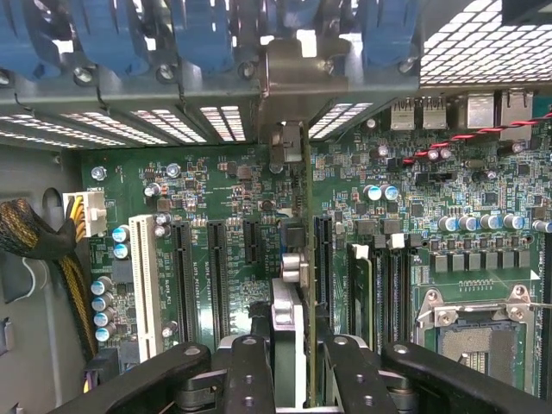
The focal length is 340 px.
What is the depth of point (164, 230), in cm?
18.8
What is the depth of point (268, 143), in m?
0.18
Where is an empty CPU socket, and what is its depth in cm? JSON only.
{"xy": [479, 332], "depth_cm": 20.9}
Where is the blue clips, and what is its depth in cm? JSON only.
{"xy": [203, 34], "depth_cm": 7.2}
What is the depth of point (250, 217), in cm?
19.8
